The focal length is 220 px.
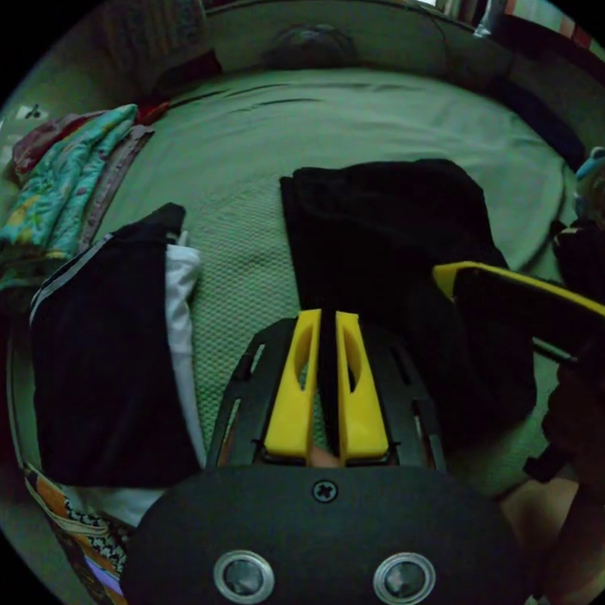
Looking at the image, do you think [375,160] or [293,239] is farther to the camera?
[375,160]

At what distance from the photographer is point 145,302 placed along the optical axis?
17.7cm

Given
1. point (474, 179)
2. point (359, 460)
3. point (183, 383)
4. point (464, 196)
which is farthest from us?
point (474, 179)

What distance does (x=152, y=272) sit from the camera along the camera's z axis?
7.28 inches

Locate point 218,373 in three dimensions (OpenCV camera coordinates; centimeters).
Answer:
(-8.2, 6.5, 19.6)

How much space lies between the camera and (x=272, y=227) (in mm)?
249

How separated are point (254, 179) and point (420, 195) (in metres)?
0.23

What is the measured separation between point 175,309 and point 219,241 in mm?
99

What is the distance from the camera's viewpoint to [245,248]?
0.24m

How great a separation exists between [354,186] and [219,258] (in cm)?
17.6

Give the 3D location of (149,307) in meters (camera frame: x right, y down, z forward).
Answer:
(-0.142, 0.001, 0.177)

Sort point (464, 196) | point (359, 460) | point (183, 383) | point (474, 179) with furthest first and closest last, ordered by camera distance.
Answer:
point (474, 179)
point (464, 196)
point (183, 383)
point (359, 460)

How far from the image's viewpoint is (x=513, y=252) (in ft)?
0.70

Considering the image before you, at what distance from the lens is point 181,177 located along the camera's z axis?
13.10 inches

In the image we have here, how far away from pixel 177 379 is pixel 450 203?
14.36 inches

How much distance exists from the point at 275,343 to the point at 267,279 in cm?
13.7

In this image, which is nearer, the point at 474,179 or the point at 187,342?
the point at 187,342

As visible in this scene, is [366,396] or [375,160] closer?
[366,396]

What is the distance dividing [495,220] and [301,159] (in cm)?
31.0

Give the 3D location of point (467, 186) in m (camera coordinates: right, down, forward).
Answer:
(0.209, -0.161, 0.215)

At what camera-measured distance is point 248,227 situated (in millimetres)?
252

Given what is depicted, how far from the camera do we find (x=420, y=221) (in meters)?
0.23

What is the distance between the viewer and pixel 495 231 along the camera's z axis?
0.23 meters
